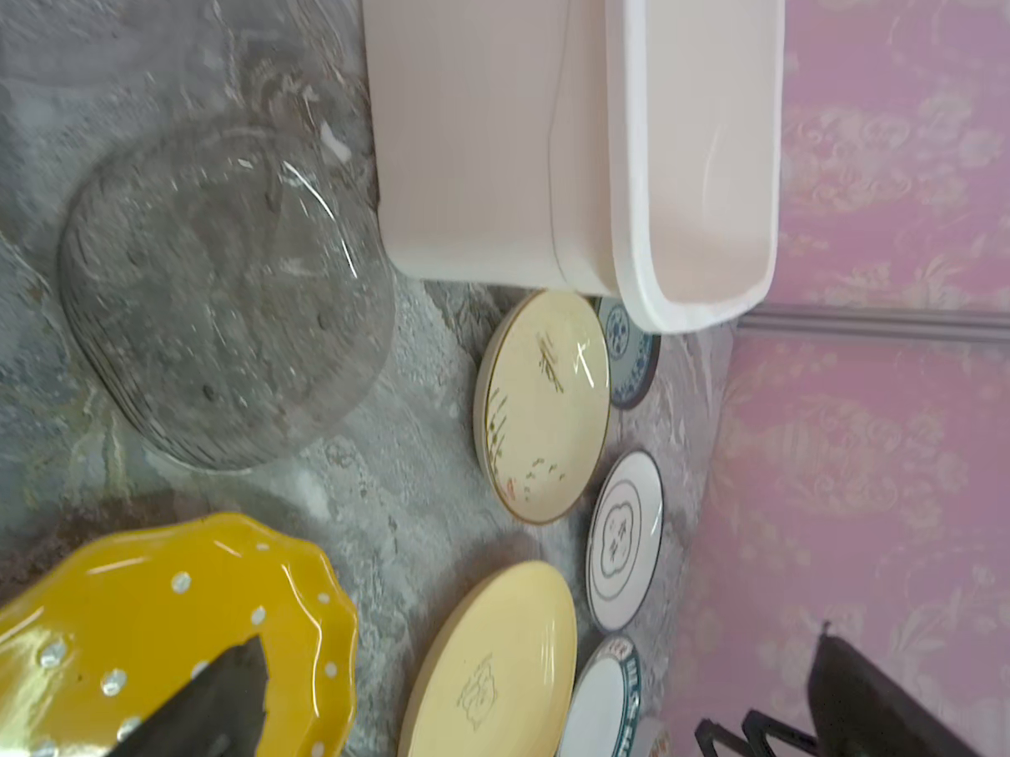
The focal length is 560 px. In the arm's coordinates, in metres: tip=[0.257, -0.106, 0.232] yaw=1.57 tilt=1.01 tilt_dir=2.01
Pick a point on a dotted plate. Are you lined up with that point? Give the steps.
Dotted plate: at (2, 706)
Spot straight below the gripper: (57, 456)
Gap right in the image ≈ -0.024 m
Gap up in the image ≈ -0.078 m
Image right, in the arm's axes = (cos(yaw), sin(yaw)) = (cos(1.57), sin(1.57)) = (0.001, 1.000)
Image up, in the arm's axes = (-sin(yaw), cos(yaw)) = (-1.000, 0.001)
Move = gap right × image right + gap up × image up = -0.024 × (0.001, 1.000) + (-0.078) × (-1.000, 0.001) = (0.078, -0.024) m
New position = tip + move = (0.257, -0.106) + (0.078, -0.024) = (0.335, -0.130) m
Length of the move = √(0.078² + (-0.024)²) = 0.082 m
Lined up (within 0.02 m)? 0.082 ≥ 0.02, so no
